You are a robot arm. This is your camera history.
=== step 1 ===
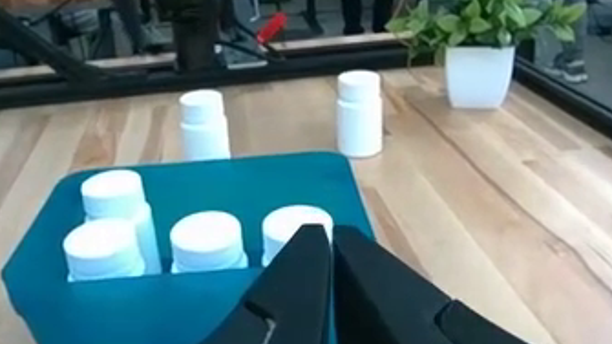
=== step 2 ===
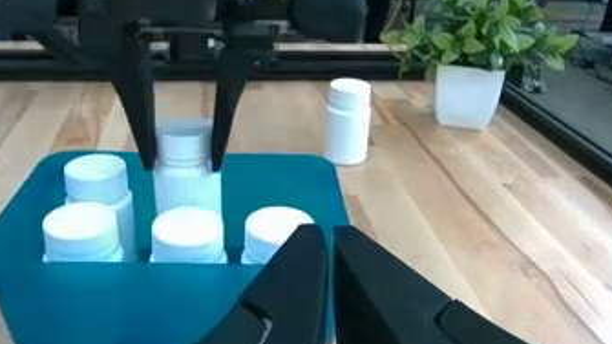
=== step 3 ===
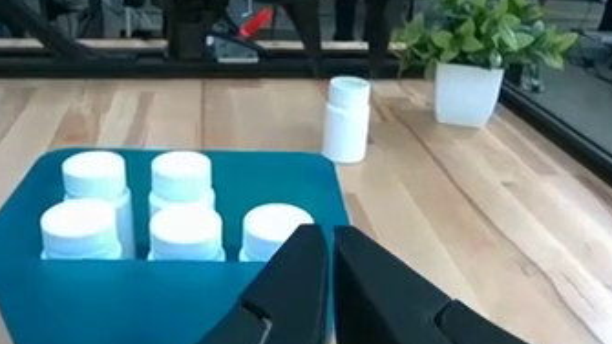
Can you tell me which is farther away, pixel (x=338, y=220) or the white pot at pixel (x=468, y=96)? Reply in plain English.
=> When pixel (x=338, y=220) and the white pot at pixel (x=468, y=96) are compared by camera distance, the farther is the white pot at pixel (x=468, y=96).
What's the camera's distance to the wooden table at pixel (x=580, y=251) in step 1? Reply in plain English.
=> The z-distance from the camera to the wooden table at pixel (x=580, y=251) in step 1 is 395 millimetres.
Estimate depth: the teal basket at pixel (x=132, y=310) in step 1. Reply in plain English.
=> Seen from the camera, the teal basket at pixel (x=132, y=310) in step 1 lies at a depth of 281 millimetres.
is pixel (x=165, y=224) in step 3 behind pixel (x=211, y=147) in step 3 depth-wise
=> No.
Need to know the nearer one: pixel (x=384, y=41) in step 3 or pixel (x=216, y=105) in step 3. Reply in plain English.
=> Comparing how far pixel (x=384, y=41) in step 3 and pixel (x=216, y=105) in step 3 are from the camera, the nearer is pixel (x=384, y=41) in step 3.
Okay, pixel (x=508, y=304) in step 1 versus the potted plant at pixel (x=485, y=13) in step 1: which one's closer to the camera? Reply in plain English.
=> For pixel (x=508, y=304) in step 1 versus the potted plant at pixel (x=485, y=13) in step 1, closer to the camera is pixel (x=508, y=304) in step 1.
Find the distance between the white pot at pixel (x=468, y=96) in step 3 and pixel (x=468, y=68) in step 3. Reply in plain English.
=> Taking depth into account, the white pot at pixel (x=468, y=96) in step 3 and pixel (x=468, y=68) in step 3 are 31 millimetres apart.
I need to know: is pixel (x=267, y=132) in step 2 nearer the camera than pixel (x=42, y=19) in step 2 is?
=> No.
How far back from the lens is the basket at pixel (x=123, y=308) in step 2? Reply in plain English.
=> Along the camera's viewing axis, the basket at pixel (x=123, y=308) in step 2 is 281 millimetres out.
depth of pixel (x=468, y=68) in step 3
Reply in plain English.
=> The camera depth at pixel (x=468, y=68) in step 3 is 594 millimetres.
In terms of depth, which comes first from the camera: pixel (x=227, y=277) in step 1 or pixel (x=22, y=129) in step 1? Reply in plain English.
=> The nearer to the camera, of pixel (x=227, y=277) in step 1 and pixel (x=22, y=129) in step 1, is pixel (x=227, y=277) in step 1.
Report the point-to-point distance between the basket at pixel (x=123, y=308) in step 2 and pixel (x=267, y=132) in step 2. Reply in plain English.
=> The vector from the basket at pixel (x=123, y=308) in step 2 to pixel (x=267, y=132) in step 2 has a length of 334 millimetres.
